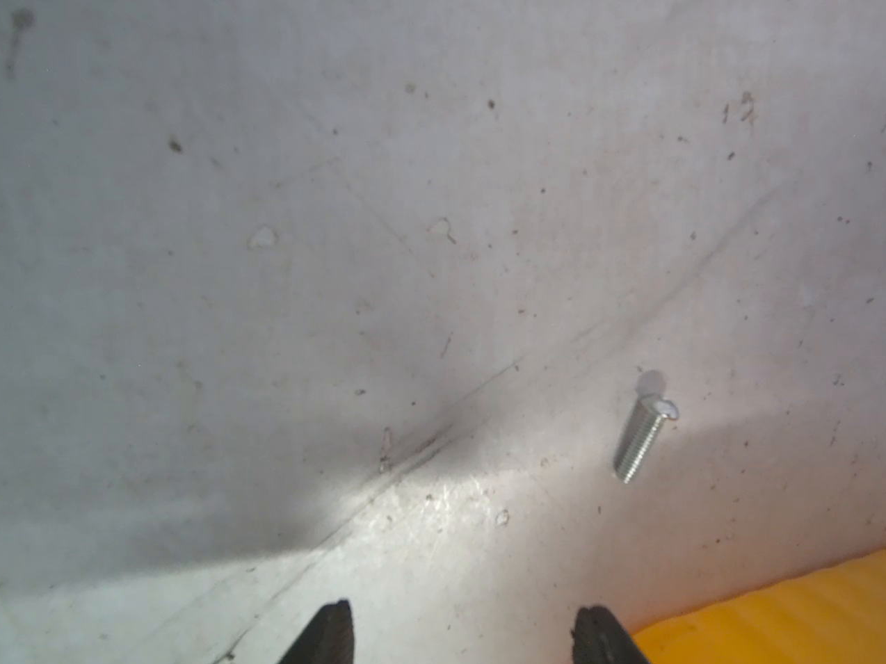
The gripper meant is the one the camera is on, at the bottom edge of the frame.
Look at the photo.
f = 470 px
<question>Tell me if the tool tip is pointed at the screw at (650, 411) with no more than 0.02 m of miss.</question>
<answer>no</answer>
<question>What depth would a depth sensor at the camera report for the screw at (650, 411)?</question>
<answer>0.121 m</answer>
